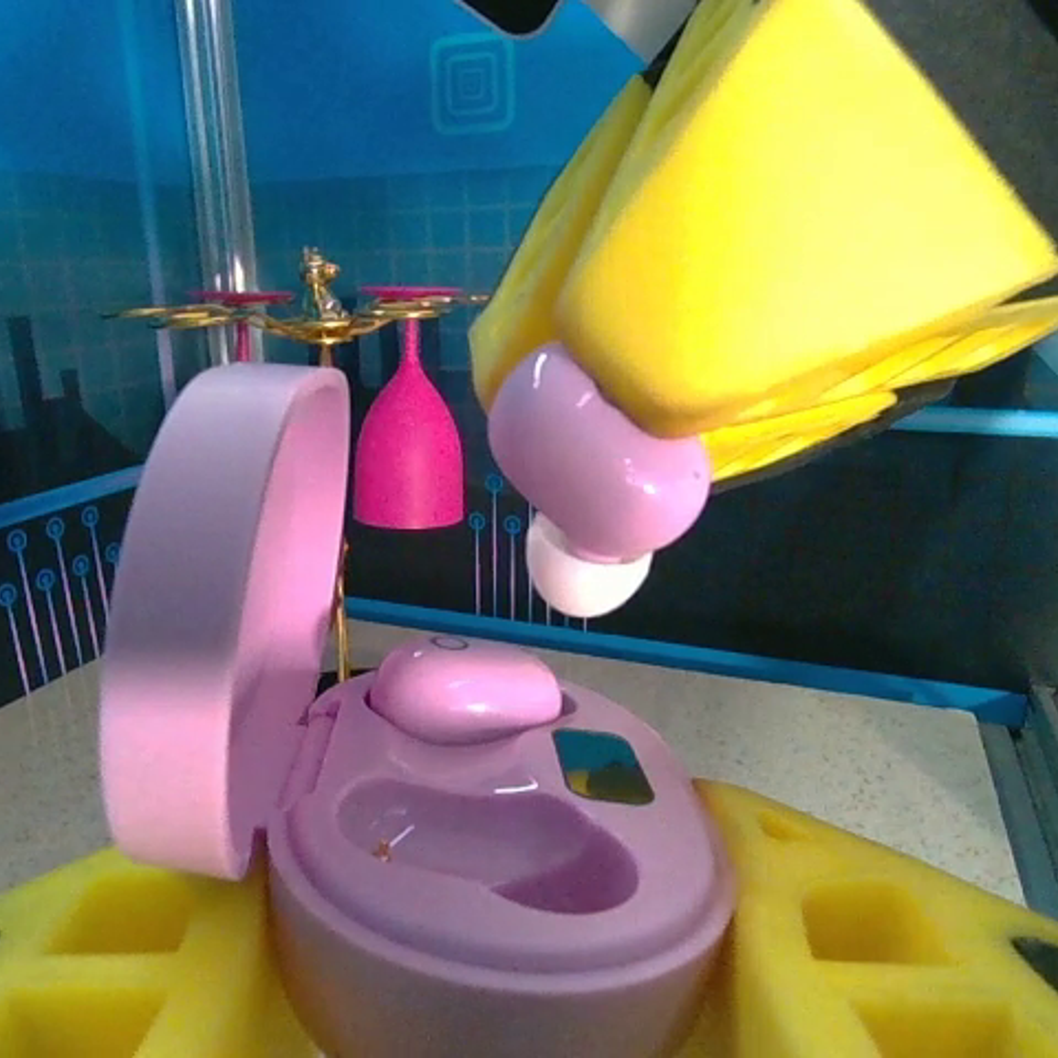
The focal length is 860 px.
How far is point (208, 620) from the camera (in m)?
0.051
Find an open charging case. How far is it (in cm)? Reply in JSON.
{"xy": [508, 926], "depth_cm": 5.7}
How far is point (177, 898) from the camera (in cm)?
6.7
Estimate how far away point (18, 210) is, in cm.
65.3
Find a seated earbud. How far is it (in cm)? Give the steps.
Pixel: (463, 688)
Endpoints: (371, 691), (563, 691)
Apparent size = 563 - 371 = 192 px
Physical size ≈ 2.0 cm
Distance from the camera = focal length × physical size / apparent size = 860 × 2.0 / 192 = 9.0 cm
